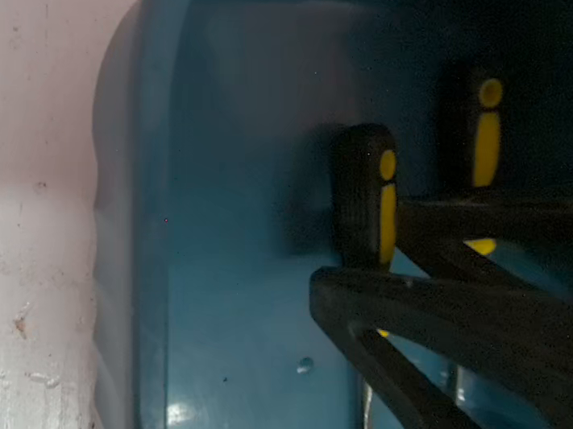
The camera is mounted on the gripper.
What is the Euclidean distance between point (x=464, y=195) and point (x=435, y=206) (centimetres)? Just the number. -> 1.2
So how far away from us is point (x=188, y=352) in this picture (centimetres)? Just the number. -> 16.6
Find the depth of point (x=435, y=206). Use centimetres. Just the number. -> 17.3
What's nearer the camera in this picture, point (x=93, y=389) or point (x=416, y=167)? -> point (x=93, y=389)
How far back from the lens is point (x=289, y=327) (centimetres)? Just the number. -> 18.5
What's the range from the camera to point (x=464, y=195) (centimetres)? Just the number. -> 17.9
